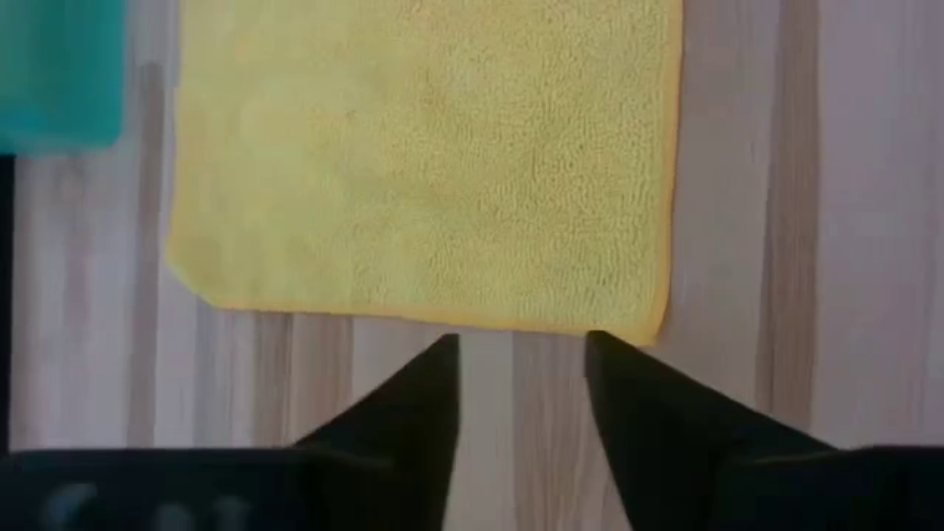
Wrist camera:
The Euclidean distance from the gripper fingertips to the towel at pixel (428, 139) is 13 cm.
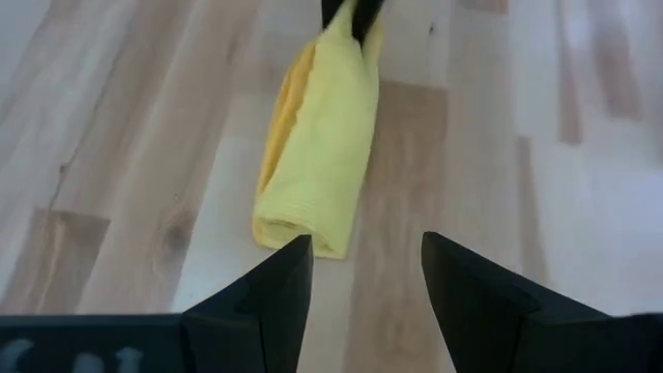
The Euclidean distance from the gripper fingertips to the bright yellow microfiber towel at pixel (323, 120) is 8 cm.
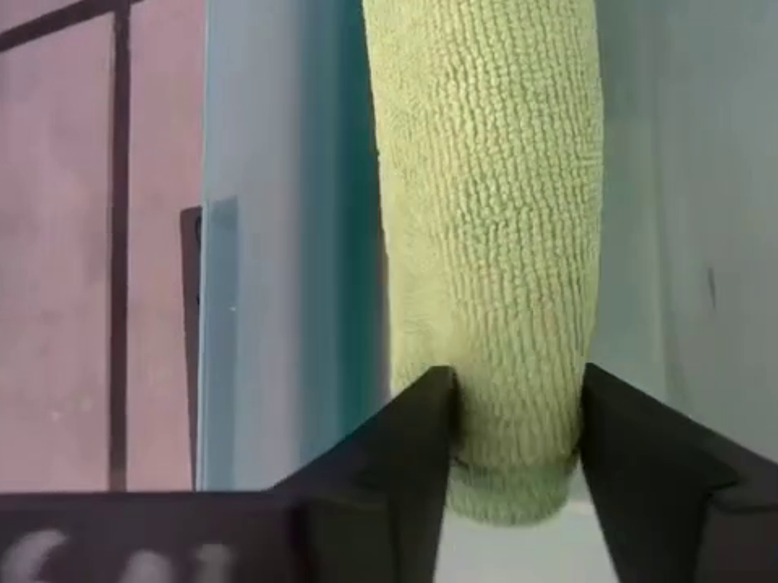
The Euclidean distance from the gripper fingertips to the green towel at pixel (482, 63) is 6 cm.
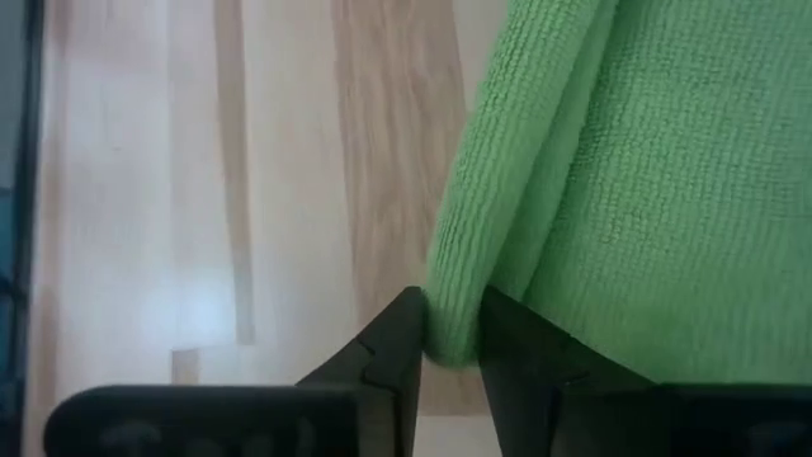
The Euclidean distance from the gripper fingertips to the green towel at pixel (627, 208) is 6 cm.
